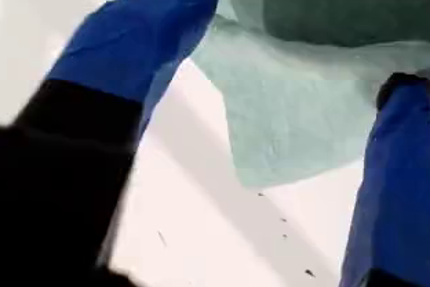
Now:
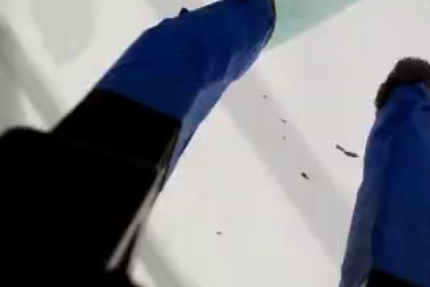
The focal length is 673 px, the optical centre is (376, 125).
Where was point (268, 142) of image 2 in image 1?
[266, 241]
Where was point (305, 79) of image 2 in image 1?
[307, 186]
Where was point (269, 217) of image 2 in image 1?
out of view
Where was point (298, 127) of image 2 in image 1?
[301, 229]
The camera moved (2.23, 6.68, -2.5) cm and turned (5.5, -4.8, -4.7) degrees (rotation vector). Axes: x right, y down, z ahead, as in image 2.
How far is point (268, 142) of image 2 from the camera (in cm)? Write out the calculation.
Match in image 1: (266, 241)
Lens distortion: small
Corrected for the turn = (266, 241) rotated by (-5.5, 4.8, 4.7) degrees = (310, 300)
Shift in y = 300 − 142 = 158 px
Pixels from centre = 300 − 125 = 175 px
Depth = (focal length × move down − pixels from centre × move ahead) ÷ shift = (673 × 6.68 − 175 × (-2.5)) ÷ 158 = (4495.64 − (-437.5)) ÷ 158 = 4933.14 ÷ 158 = 31.2 cm
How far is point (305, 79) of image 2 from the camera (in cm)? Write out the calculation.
Match in image 1: (307, 186)
Lens distortion: small
Corrected for the turn = (307, 186) rotated by (-5.5, 4.8, 4.7) degrees = (356, 248)
Shift in y = 248 − 79 = 169 px
Pixels from centre = 248 − 125 = 123 px
Depth = (focal length × move down − pixels from centre × move ahead) ÷ shift = (673 × 6.68 − 123 × (-2.5)) ÷ 169 = (4495.64 − (-307.5)) ÷ 169 = 4803.14 ÷ 169 = 28.4 cm
